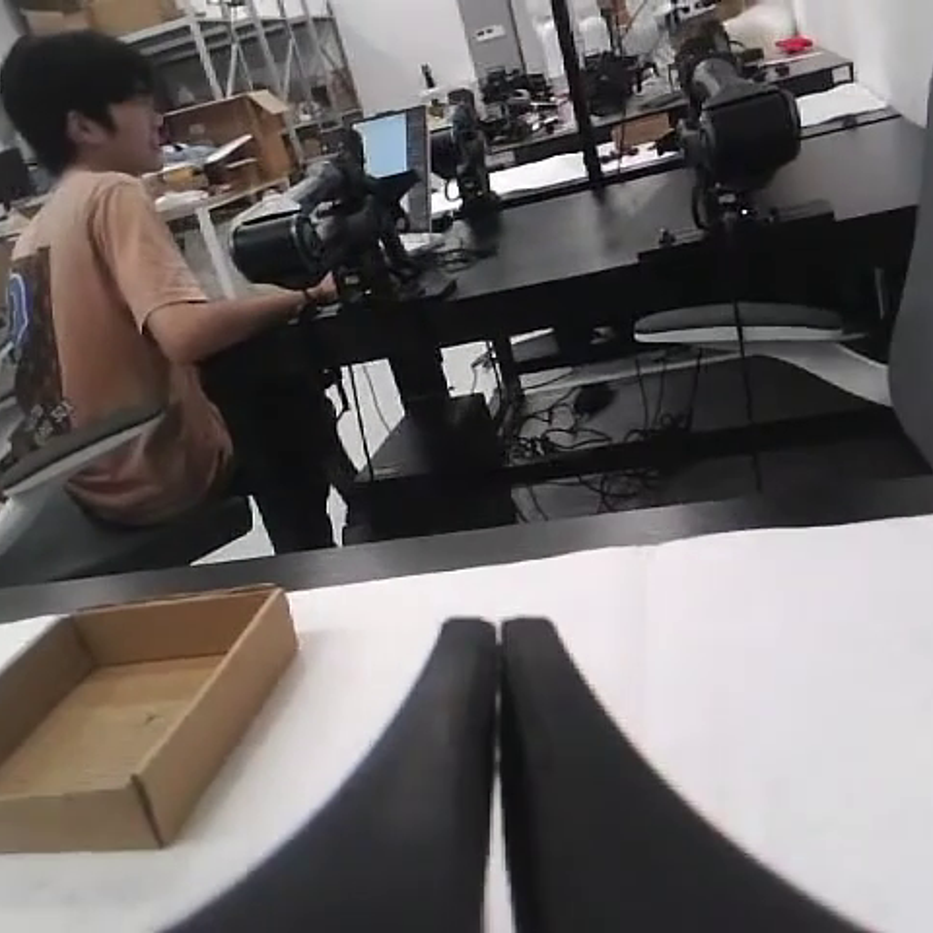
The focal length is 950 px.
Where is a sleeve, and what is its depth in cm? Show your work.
Position in the image: (142, 261)
Endpoints: (108, 270), (171, 235)
Apparent span = √((171 - 108)² + (270 - 235)²) = 72 px
Physical span ≈ 11.4 cm
Depth = focal length × physical span / apparent span = 950 × 11.4 / 72 = 150.4 cm
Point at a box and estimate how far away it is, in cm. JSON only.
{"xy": [88, 749], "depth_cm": 51.0}
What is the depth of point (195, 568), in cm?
70.6
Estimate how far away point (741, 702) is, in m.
0.430
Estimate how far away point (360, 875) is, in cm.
6.6
